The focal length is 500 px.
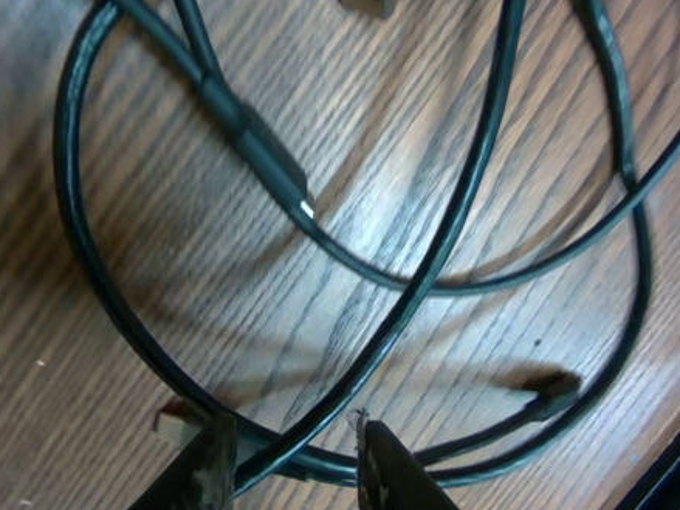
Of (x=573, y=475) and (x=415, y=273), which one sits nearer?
(x=415, y=273)

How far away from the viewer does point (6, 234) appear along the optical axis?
10.5cm

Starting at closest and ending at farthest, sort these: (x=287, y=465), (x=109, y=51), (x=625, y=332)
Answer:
(x=109, y=51) < (x=287, y=465) < (x=625, y=332)

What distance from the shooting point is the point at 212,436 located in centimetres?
8.0

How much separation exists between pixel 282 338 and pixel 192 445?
0.212ft

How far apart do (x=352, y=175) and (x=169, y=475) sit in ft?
0.28

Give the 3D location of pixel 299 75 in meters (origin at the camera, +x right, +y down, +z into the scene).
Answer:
(-0.010, -0.042, 0.118)

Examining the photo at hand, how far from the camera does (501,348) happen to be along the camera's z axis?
176 millimetres

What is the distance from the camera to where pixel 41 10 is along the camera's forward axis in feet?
0.31

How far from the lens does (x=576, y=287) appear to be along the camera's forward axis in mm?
179

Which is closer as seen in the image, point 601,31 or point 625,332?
point 601,31

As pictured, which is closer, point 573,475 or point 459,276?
point 459,276

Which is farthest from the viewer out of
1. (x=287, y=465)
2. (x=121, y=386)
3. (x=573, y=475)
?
(x=573, y=475)

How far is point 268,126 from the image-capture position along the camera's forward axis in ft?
0.39

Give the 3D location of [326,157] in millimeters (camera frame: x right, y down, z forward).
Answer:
(-4, -25, 128)

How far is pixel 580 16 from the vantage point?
142mm

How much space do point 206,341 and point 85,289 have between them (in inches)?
1.32

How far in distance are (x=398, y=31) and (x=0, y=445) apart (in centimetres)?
14.3

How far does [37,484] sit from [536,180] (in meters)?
0.17

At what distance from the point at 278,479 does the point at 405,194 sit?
3.84 inches

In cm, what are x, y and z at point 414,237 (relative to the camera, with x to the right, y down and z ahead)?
(2.1, -0.5, 14.6)

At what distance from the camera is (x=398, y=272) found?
0.15 m

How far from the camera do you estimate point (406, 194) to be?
0.460 ft
